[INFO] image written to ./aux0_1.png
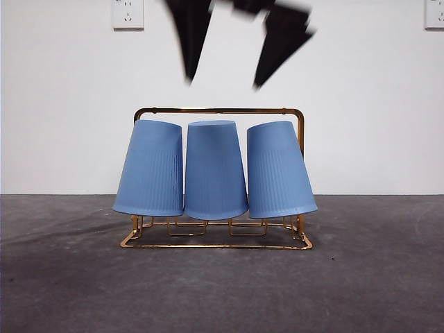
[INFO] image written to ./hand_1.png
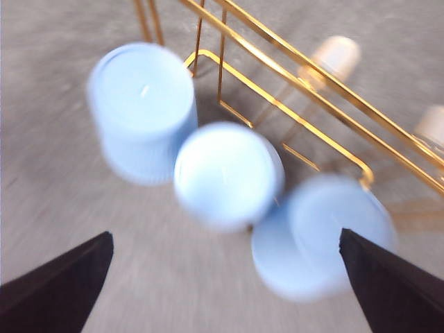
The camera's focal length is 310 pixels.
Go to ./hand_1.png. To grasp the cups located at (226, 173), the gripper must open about 2.4 in.
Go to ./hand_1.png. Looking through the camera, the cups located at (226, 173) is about 6.9 in away.
